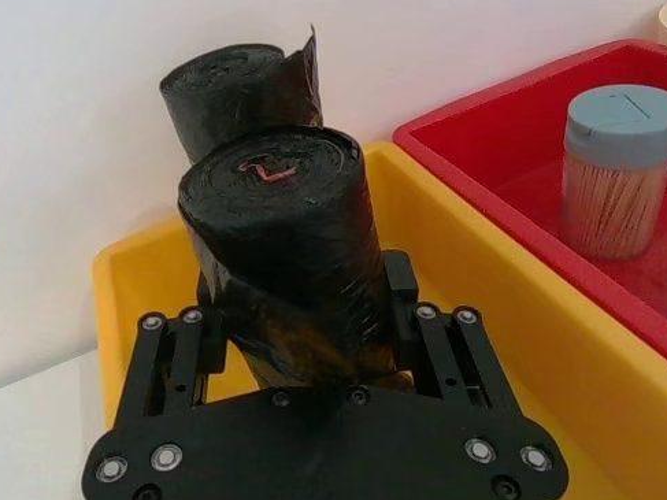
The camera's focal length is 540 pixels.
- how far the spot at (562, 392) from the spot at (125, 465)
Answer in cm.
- About 18.5 centimetres.
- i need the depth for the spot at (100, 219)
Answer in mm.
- 300 millimetres, roughly.
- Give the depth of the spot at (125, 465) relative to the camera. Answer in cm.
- I'd say 9.8 centimetres.
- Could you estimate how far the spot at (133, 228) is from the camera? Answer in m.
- 0.309 metres.
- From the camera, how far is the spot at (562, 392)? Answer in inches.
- Depth: 9.0 inches.
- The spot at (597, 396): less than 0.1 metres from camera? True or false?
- false
